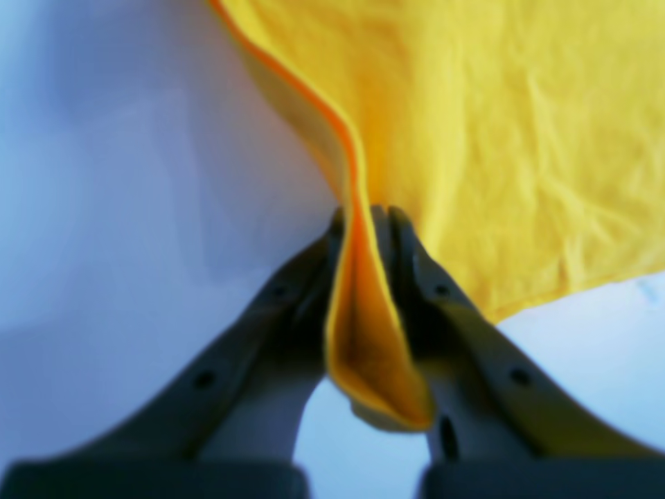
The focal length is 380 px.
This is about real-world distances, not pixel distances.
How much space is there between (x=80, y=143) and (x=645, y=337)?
0.214 meters

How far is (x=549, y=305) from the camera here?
135 millimetres

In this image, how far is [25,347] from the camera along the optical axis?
10.0 cm

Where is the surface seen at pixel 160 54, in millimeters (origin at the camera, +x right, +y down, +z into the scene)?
(-47, -54, 108)

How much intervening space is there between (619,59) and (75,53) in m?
0.184

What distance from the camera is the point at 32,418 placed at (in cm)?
10.1

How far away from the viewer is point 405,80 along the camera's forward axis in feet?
0.400

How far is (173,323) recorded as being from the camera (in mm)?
107

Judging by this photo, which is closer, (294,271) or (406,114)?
(294,271)

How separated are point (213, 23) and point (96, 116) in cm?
4.3

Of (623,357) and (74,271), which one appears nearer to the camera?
(74,271)

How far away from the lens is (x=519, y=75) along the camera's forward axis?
132 millimetres

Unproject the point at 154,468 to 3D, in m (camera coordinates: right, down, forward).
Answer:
(-0.019, 0.024, 0.043)

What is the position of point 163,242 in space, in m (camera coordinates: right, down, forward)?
(-0.046, -0.002, 0.107)

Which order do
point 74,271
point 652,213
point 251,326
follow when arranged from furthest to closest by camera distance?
point 652,213 → point 74,271 → point 251,326

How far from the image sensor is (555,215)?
0.435 feet

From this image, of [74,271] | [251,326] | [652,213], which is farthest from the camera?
[652,213]

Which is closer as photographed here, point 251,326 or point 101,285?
point 251,326

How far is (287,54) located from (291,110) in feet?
0.059

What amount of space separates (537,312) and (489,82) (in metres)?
0.086

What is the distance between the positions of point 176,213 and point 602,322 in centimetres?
16.3

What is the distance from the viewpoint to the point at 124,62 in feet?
0.347

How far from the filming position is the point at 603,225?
0.447 ft
